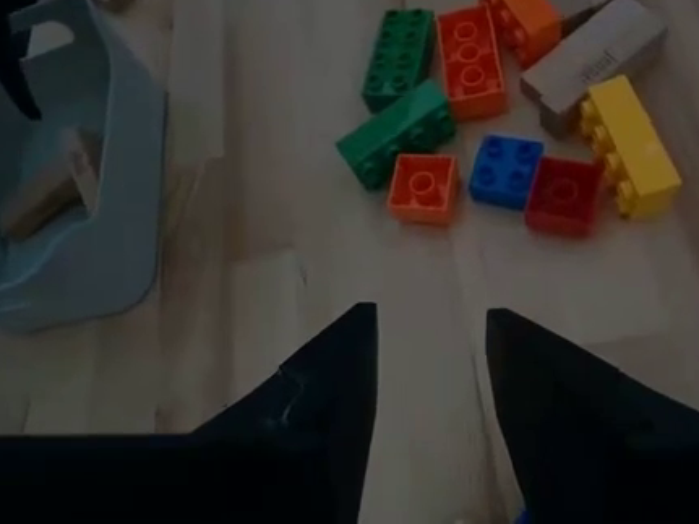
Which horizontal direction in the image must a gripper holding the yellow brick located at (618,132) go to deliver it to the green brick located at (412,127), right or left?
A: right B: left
B
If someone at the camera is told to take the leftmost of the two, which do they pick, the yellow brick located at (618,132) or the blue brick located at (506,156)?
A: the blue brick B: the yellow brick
A
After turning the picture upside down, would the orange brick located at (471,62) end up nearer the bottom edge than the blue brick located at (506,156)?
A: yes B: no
A
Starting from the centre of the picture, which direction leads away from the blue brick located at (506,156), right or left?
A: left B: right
A
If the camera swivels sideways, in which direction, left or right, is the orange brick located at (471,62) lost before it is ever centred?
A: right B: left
B
